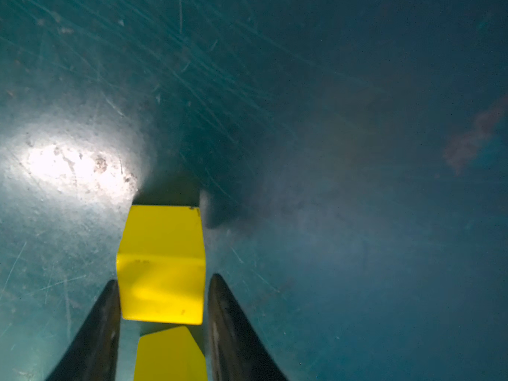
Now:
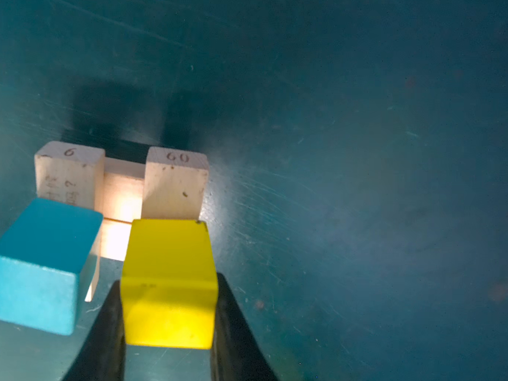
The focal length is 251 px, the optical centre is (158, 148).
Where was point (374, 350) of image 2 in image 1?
[275, 258]
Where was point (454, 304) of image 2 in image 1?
[389, 173]
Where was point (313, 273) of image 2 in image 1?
[170, 100]
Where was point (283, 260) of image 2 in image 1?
[121, 70]
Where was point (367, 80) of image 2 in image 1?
out of view
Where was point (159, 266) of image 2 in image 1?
moved
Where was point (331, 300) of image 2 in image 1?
[205, 159]
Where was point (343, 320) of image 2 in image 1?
[227, 200]
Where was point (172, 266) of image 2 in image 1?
moved
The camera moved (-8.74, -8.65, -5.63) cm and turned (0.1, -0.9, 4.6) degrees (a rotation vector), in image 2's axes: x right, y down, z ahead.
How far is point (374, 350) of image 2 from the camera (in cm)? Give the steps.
Match in image 1: (275, 258)
Lens distortion: small, but non-square pixels can throw off triangulation
Depth ≈ 17.1 cm
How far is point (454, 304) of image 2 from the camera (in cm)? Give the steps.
Match in image 1: (389, 173)
Lens distortion: small, but non-square pixels can throw off triangulation
Depth ≈ 15.1 cm
